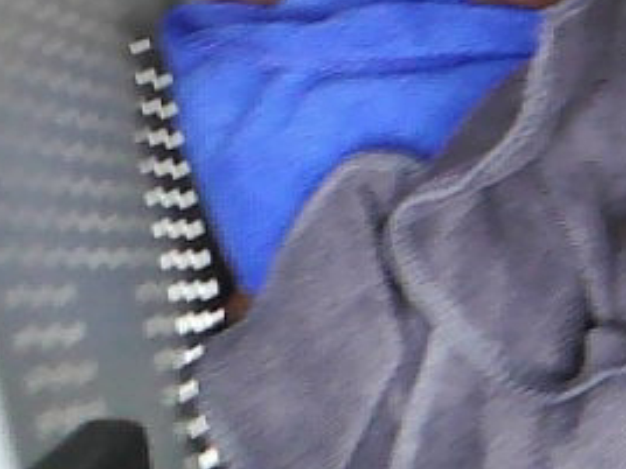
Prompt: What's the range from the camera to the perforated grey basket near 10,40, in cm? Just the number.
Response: 32

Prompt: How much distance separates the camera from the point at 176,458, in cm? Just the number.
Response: 32

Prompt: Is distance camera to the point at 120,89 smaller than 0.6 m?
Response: yes

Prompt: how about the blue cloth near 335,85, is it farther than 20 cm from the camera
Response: yes

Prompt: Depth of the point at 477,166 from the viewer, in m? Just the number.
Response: 0.28

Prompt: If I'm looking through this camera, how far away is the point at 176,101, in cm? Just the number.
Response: 36

